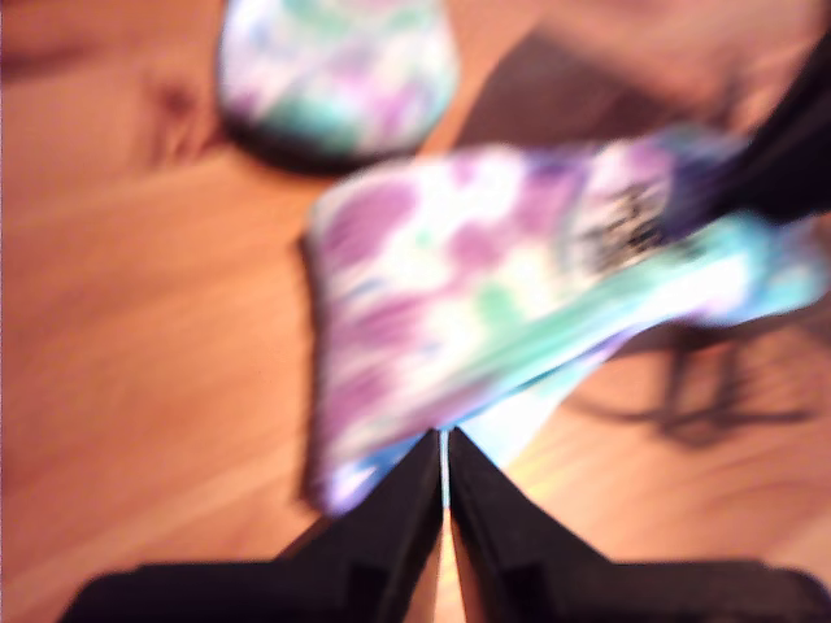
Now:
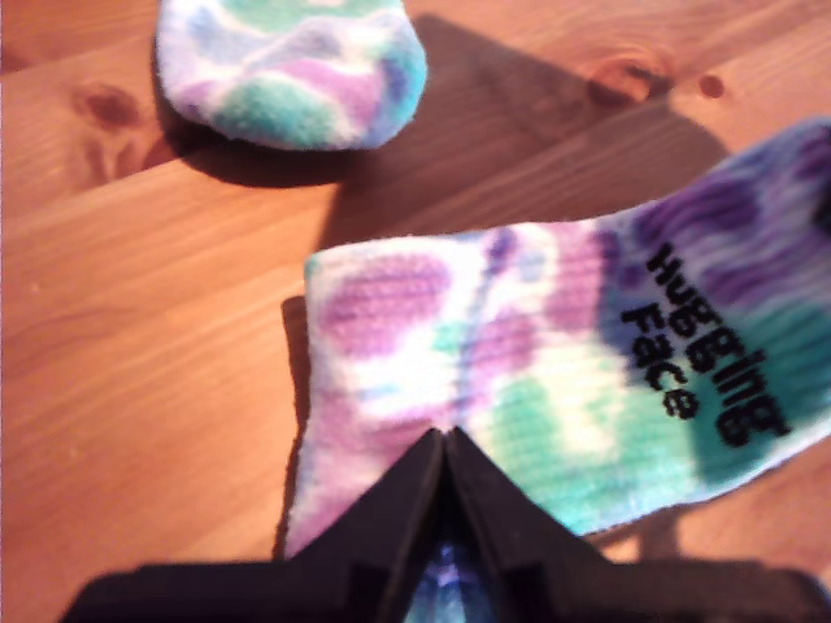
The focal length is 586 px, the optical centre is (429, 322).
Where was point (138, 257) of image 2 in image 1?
[183, 238]
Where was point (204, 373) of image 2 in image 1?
[229, 344]
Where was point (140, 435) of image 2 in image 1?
[170, 391]
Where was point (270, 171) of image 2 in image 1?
[306, 171]
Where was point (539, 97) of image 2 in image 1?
[562, 122]
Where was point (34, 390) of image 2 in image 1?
[84, 343]
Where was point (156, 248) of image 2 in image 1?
[199, 231]
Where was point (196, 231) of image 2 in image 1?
[236, 219]
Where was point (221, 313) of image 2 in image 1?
[249, 293]
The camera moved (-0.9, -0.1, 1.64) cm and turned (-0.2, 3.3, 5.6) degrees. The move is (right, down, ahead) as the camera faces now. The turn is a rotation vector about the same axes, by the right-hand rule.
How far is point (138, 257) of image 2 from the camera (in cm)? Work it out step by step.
Match in image 1: (183, 238)
Lens distortion: small
Without the rotation = (183, 238) rotated by (0.2, -3.3, -5.6) degrees = (135, 260)
Shift in x = 135 − 138 = -3 px, too small to triangulate
Depth by eye ≈ 15.0 cm
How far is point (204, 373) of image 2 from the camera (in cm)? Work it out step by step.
Match in image 1: (229, 344)
Lens distortion: small
Without the rotation = (229, 344) rotated by (0.2, -3.3, -5.6) degrees = (194, 364)
Shift in x = 194 − 204 = -10 px
Pixels from centre = 194 − 429 = -235 px
Depth = (focal length × move right − pixels from centre × move ahead) ÷ shift = (586 × (-0.9) − (-235) × 1.64) ÷ (-10) = (-527.4 − (-385.4)) ÷ (-10) = -142 ÷ (-10) = 14.2 cm
